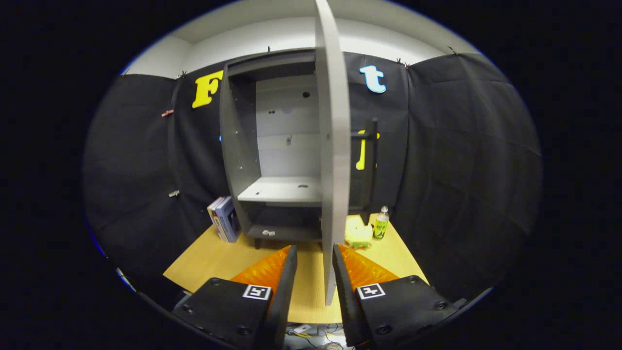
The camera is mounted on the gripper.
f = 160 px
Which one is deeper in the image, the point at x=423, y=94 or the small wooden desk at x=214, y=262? the point at x=423, y=94
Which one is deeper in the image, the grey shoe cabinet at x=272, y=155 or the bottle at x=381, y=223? the grey shoe cabinet
